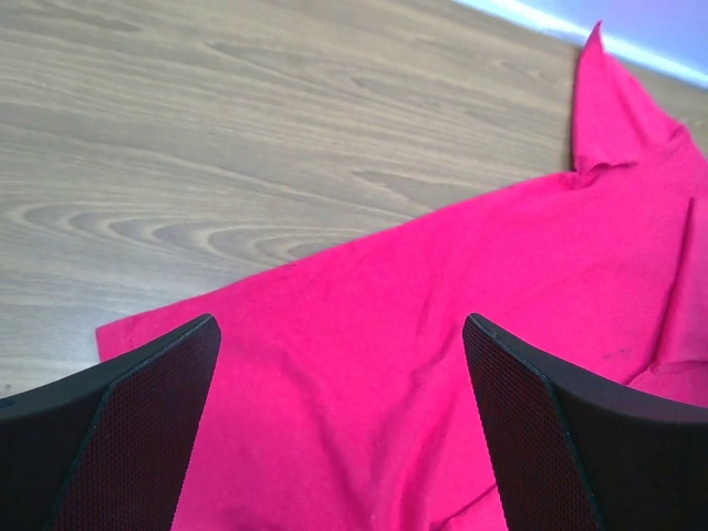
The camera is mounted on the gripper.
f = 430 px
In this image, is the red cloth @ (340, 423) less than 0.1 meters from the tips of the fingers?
nope
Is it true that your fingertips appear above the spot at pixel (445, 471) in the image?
yep
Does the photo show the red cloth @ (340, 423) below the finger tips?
yep
